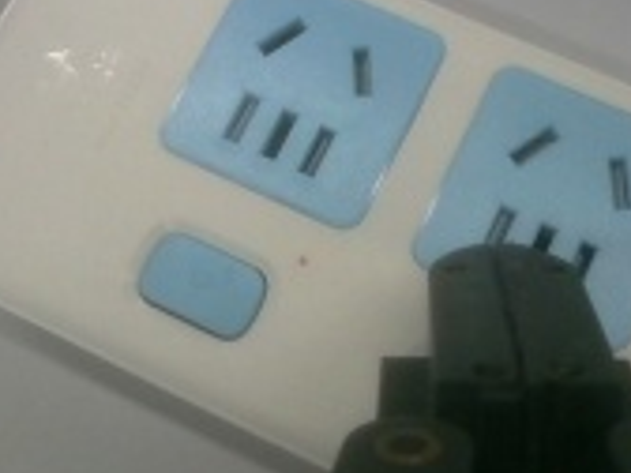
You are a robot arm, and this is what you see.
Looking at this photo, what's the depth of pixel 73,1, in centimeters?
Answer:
The depth is 13.3 centimeters.
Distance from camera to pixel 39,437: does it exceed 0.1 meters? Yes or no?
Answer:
yes
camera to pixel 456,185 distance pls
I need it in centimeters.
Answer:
Approximately 11.7 centimeters.
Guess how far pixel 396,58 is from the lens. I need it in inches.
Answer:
The depth is 4.8 inches.
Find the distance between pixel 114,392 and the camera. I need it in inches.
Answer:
5.8 inches, roughly.
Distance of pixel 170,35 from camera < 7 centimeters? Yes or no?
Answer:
no
